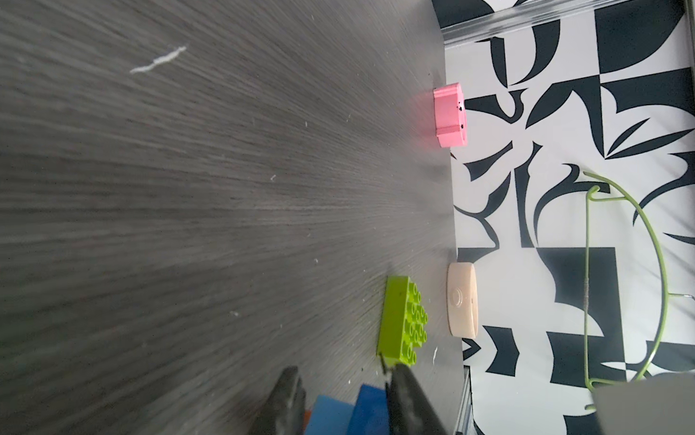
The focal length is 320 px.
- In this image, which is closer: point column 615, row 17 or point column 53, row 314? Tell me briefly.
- Point column 53, row 314, it seems.
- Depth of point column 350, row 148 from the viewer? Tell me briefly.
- About 8.8 inches from the camera.
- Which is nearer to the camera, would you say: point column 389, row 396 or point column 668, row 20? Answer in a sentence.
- It's point column 389, row 396.
